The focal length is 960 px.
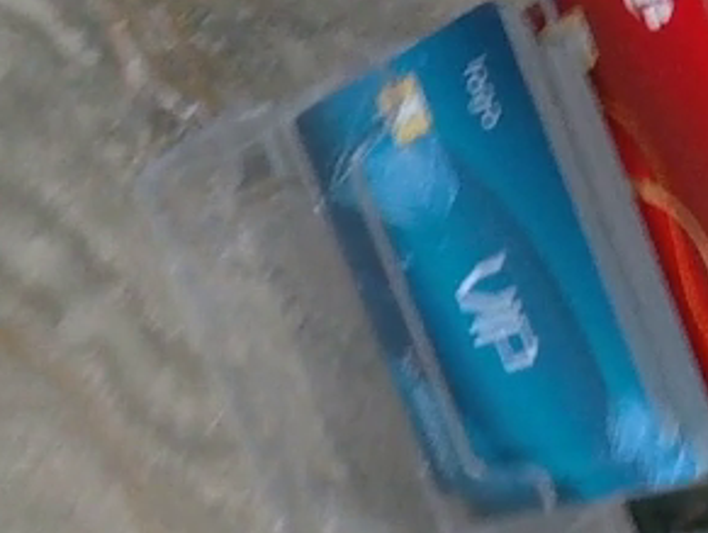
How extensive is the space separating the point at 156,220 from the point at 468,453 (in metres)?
0.08

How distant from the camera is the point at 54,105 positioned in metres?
0.21

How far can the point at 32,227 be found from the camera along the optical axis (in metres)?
0.20

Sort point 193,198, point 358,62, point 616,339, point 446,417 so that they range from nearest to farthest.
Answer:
1. point 616,339
2. point 446,417
3. point 193,198
4. point 358,62

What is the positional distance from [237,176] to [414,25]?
0.08 m

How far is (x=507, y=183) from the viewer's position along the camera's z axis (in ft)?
0.58

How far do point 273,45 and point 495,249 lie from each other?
0.294 ft

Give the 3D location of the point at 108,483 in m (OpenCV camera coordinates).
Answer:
(-0.048, 0.043, 0.189)

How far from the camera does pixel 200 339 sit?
0.683 ft

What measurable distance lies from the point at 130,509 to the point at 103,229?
58 mm

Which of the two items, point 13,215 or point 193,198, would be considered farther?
point 193,198

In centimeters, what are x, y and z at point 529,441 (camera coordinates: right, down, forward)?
(3.5, 3.5, 18.4)

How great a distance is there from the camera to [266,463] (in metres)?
0.21

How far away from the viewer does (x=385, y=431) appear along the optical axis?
226mm

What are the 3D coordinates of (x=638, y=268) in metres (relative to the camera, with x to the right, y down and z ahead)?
(0.052, 0.001, 0.173)

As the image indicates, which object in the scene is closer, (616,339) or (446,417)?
(616,339)

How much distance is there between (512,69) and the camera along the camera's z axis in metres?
0.17

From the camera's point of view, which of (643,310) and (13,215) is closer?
(643,310)

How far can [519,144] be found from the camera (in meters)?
0.17

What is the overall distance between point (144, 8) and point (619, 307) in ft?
0.41

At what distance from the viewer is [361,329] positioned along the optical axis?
0.757 feet

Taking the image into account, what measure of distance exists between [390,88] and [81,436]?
91 mm

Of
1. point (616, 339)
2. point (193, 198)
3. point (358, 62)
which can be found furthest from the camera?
point (358, 62)
